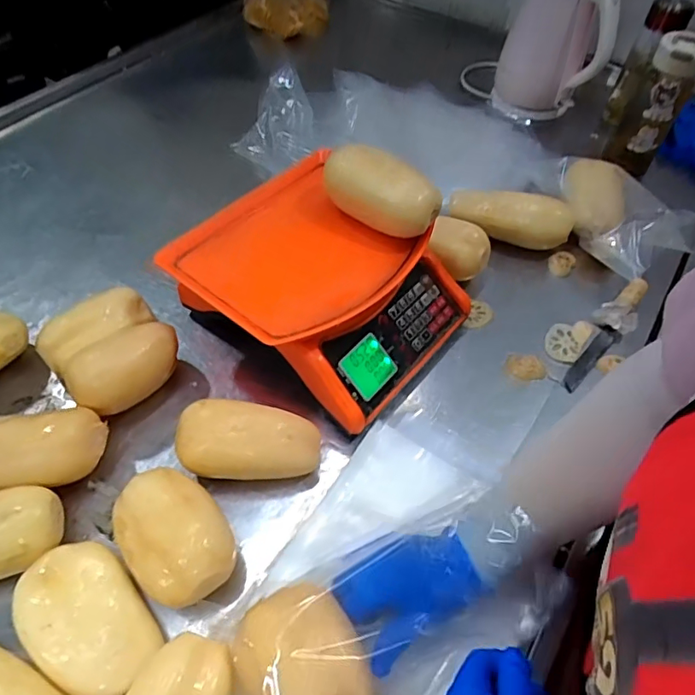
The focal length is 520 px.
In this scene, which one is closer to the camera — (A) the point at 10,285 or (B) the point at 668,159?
(A) the point at 10,285

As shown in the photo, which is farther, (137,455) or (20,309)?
(20,309)

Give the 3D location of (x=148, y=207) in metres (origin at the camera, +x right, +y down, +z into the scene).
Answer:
(-0.295, -0.207, 0.779)

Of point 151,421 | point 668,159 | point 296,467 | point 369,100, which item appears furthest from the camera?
point 668,159

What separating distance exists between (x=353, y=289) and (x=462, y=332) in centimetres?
16.6

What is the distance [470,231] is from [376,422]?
0.284 m

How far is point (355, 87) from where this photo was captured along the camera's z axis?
2.673 feet

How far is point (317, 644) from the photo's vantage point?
1.272 ft

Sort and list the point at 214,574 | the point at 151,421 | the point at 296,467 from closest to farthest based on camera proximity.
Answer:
the point at 214,574
the point at 296,467
the point at 151,421

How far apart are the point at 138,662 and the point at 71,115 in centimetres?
92.8

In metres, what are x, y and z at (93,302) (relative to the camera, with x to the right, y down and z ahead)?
(-0.295, -0.052, 0.610)

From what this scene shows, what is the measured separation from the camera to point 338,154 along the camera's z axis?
0.580m

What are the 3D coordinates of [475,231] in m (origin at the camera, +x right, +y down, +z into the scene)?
(0.166, -0.150, 0.679)

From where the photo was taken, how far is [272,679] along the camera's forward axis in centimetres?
37.9

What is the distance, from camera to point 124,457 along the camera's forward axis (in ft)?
1.829

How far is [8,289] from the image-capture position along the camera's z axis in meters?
0.714

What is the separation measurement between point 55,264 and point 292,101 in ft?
1.459

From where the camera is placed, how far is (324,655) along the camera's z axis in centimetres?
38.6

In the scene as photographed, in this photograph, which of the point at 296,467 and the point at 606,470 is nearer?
the point at 606,470

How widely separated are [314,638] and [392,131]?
29.58 inches

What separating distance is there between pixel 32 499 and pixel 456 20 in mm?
1258

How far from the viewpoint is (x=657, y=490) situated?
0.273 meters

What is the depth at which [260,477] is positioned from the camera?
0.524 meters
